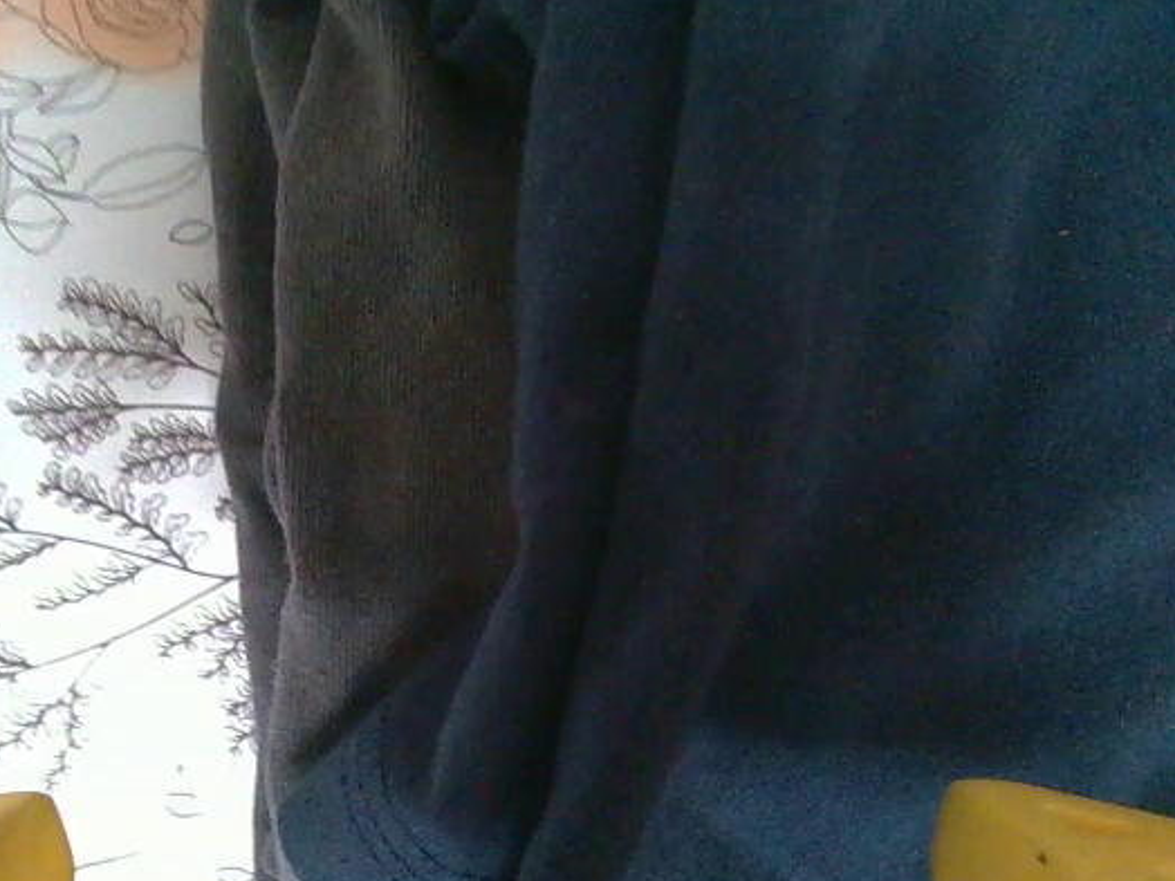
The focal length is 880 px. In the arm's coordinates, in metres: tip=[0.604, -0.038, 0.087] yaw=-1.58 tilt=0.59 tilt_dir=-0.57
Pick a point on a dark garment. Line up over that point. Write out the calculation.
Dark garment: pixel (900, 619)
Going straight down, the gripper lands at: (502, 828)
Offset right in the image ≈ 0.044 m
Offset up in the image ≈ 0.020 m
Image right, in the arm's axes = (cos(yaw), sin(yaw)) = (cos(-1.58), sin(-1.58)) = (-0.009, -1.000)
Image up, in the arm's axes = (-sin(yaw), cos(yaw)) = (1.000, -0.009)
Move = offset right × image right + offset up × image up = 0.044 × (-0.009, -1.000) + 0.020 × (1.000, -0.009) = (0.020, -0.044) m
New position = tip + move = (0.604, -0.038) + (0.020, -0.044) = (0.624, -0.082) m
Length of the move = √(0.020² + (-0.044)²) = 0.048 m
Lined up before moving (within 0.02 m)? 0.048 ≥ 0.02, so no
